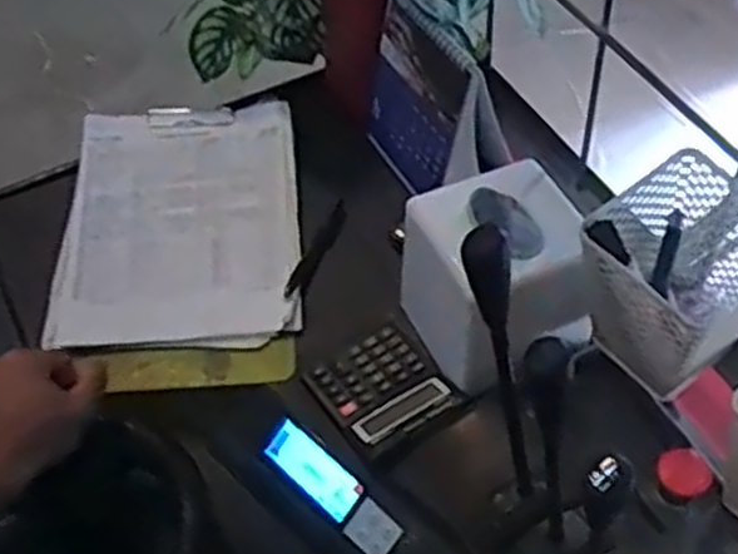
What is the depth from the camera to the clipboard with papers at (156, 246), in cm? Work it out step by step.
Edge pixels: (171, 108), (171, 390)
True span across the view ≈ 28.1 cm
Span in the image = 390 - 108 = 282 px
Focal length ≈ 910 px
Depth = focal length · true span / span in the image = 910 · 28.1 / 282 = 90.7 cm
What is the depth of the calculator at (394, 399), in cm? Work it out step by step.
Edge pixels: (350, 345), (419, 438)
True span across the view ≈ 9.8 cm
Span in the image = √((419 - 350)² + (438 - 345)²) = 116 px
Depth = focal length · true span / span in the image = 910 · 9.8 / 116 = 76.9 cm
